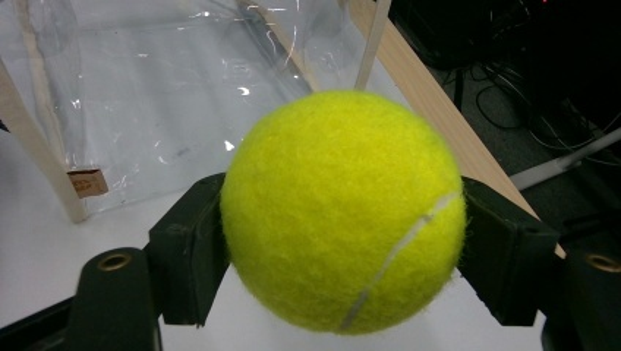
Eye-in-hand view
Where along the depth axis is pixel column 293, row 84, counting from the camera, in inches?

Estimated at 14.2 in.

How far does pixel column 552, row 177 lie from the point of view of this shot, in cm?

The depth is 133.9 cm.

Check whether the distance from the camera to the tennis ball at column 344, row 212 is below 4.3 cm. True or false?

False

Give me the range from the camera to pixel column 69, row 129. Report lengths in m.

Roughly 0.267 m.

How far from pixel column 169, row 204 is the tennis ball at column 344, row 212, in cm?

That's roughly 22.7 cm.

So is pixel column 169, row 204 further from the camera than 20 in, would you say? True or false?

False

